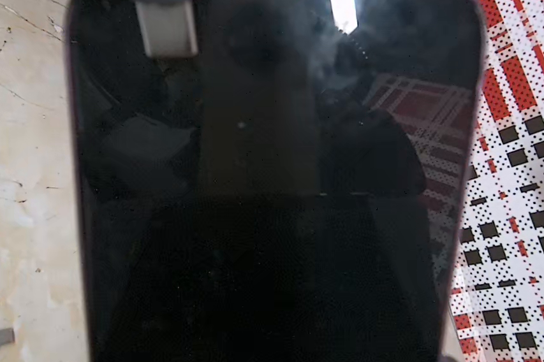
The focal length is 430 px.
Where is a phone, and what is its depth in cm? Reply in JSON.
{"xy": [273, 159], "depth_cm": 8.0}
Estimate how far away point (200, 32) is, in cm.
7.4
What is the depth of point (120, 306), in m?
0.085
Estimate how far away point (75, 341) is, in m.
0.279
